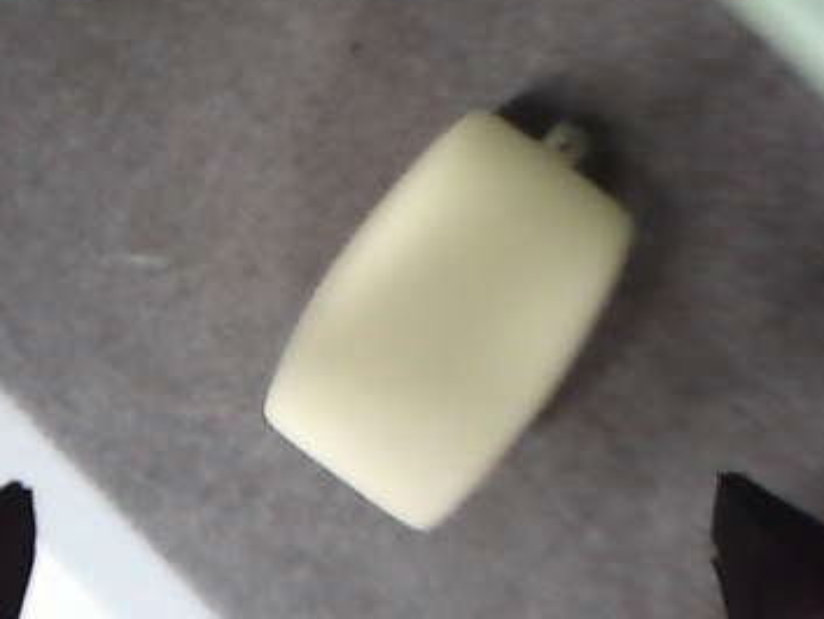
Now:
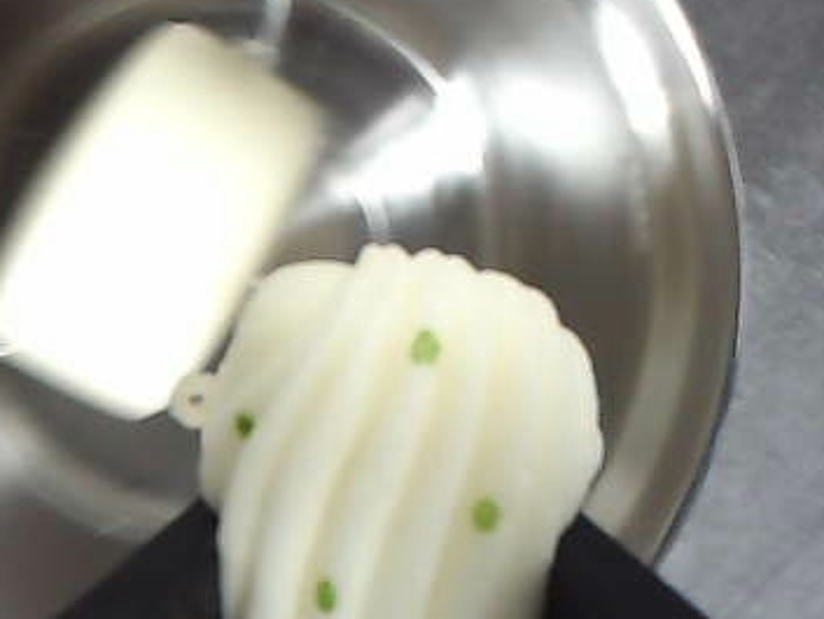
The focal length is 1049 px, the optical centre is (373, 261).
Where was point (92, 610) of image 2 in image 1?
on the gripper
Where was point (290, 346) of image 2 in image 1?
moved
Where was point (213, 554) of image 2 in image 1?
on the gripper
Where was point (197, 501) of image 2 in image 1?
on the gripper
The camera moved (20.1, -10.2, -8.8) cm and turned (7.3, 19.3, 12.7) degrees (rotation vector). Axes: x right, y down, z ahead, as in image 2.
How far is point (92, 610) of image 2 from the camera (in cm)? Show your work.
Match in image 1: it moves with the camera, so can't triangulate
Depth by eye ~ 9.1 cm
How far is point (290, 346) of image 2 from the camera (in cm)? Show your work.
Match in image 1: it moved, so can't triangulate
Depth by eye ~ 10.4 cm
